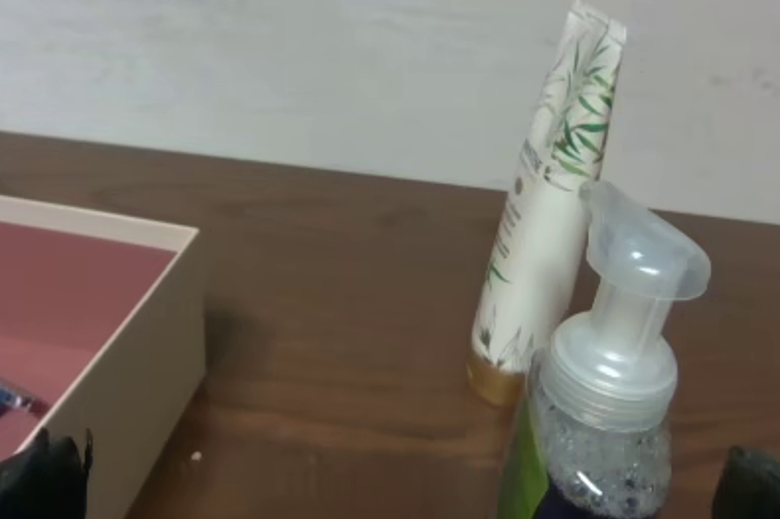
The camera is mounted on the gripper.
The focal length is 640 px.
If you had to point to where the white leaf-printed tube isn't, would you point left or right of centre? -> left
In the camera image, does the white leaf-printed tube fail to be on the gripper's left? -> yes
